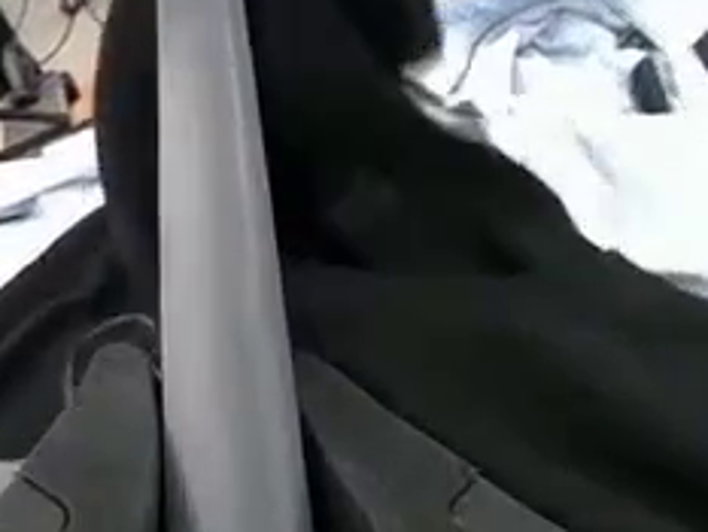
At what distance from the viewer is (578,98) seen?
1.497 ft

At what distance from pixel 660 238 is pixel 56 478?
1.055 feet

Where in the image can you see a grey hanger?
[208, 138]

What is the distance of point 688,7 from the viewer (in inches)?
18.08

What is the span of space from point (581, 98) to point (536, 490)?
0.246 metres

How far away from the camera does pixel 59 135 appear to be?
0.580 metres

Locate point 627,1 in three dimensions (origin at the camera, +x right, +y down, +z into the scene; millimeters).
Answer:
(120, -121, 482)

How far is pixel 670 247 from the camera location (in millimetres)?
362

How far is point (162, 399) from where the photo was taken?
0.087 m

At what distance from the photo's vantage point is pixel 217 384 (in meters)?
0.087

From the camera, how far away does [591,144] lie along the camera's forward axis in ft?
1.366

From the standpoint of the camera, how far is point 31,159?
564mm

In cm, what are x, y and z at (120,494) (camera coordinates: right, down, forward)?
(-1.7, 1.6, 6.9)
